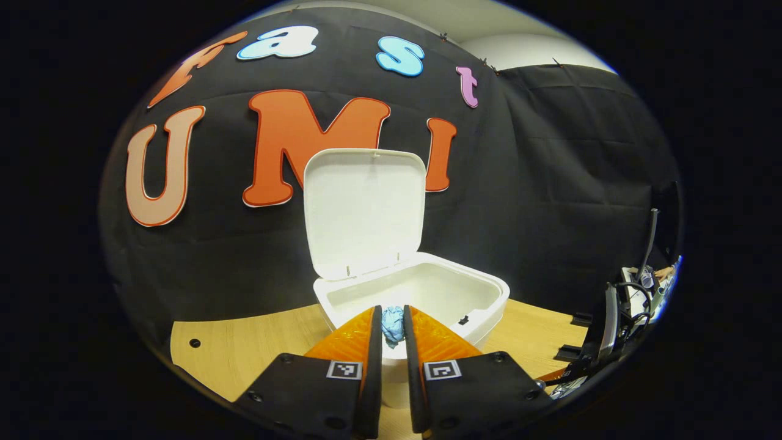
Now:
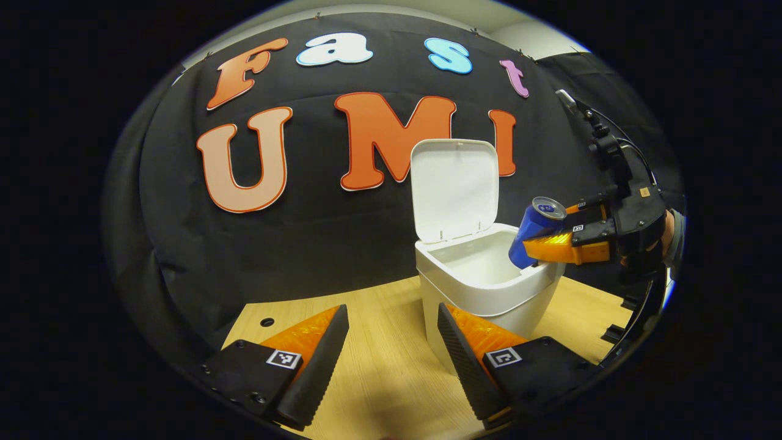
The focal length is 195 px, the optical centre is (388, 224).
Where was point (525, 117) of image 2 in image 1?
[468, 128]
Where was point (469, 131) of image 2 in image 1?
[400, 141]
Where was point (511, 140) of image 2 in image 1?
[447, 153]
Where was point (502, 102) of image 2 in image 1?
[445, 111]
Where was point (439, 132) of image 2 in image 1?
[364, 140]
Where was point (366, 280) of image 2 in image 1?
[280, 305]
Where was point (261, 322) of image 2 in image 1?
[190, 343]
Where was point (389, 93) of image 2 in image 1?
[315, 92]
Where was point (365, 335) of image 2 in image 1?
hidden
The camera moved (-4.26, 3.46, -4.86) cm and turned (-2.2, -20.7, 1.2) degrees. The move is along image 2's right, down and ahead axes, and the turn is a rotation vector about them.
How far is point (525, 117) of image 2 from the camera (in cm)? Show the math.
Same point in image 1: (468, 128)
Lens distortion: too large to triangulate
Depth by eye ≈ 39.6 cm
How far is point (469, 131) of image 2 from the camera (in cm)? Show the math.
Same point in image 1: (400, 141)
Lens distortion: too large to triangulate
Depth by eye ≈ 40.7 cm
